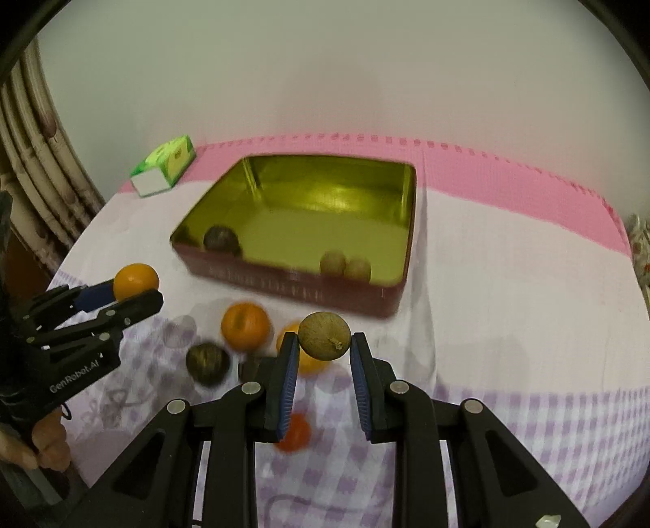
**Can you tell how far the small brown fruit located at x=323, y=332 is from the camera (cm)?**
approximately 11.3 centimeters

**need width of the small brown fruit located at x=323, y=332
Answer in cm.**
approximately 2.4 centimeters

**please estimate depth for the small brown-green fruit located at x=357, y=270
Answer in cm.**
approximately 21.5 centimeters

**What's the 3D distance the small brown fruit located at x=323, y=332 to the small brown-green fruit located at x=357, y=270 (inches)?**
approximately 4.3 inches

